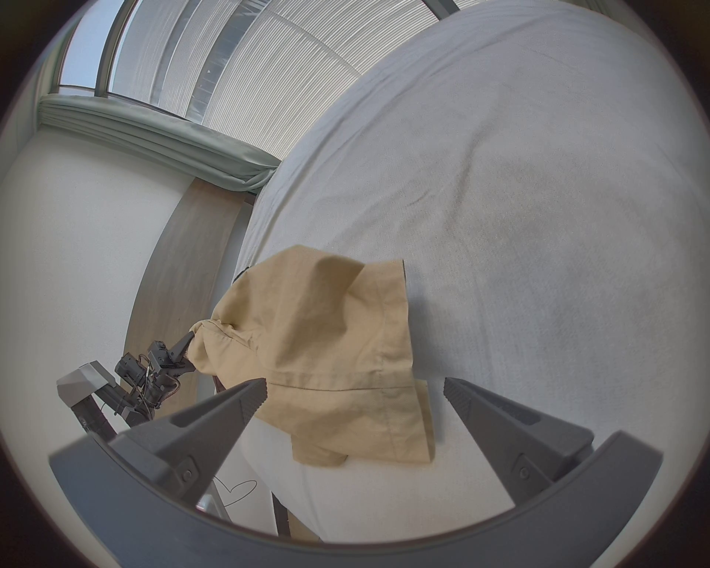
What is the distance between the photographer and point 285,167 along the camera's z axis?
0.875 metres

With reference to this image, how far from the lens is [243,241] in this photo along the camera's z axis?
1034mm

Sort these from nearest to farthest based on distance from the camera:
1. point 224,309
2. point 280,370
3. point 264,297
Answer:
point 280,370
point 264,297
point 224,309

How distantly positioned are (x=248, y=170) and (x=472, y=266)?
1411 mm

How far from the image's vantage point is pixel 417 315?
0.528 feet

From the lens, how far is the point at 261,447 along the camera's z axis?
0.987ft

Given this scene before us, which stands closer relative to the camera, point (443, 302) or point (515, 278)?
point (515, 278)

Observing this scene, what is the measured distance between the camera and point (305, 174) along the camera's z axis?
523 millimetres

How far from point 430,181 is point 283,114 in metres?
1.229

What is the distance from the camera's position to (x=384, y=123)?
292mm

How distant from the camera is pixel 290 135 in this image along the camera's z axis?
3.277 ft

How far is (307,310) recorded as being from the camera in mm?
139

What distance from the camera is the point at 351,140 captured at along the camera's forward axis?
1.200 ft

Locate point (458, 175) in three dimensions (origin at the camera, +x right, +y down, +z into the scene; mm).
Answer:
(102, -107, 160)

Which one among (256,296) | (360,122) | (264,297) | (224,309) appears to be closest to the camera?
(264,297)

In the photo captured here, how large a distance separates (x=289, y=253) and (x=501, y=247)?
172 mm

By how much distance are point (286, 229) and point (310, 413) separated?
465mm

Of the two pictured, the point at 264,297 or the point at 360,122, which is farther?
the point at 360,122

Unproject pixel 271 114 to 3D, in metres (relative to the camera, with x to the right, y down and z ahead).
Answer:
(-0.500, -1.007, 0.846)

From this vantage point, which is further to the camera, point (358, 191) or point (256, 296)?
point (358, 191)

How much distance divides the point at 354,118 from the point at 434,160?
38.0 cm

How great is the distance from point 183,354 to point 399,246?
411mm

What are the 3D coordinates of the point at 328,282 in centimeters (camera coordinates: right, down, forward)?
(-2.0, -0.1, 14.6)
